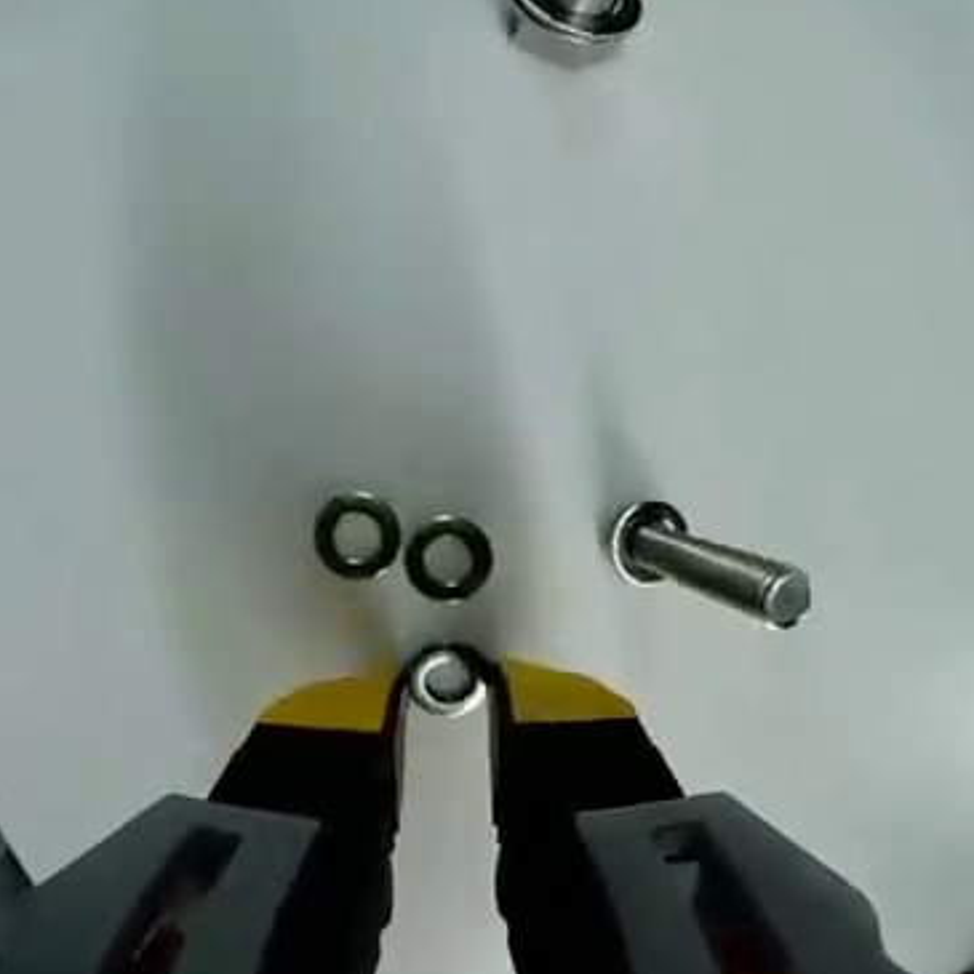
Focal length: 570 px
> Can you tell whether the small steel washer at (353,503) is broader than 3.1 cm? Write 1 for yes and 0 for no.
0
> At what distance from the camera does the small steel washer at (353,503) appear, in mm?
122 mm
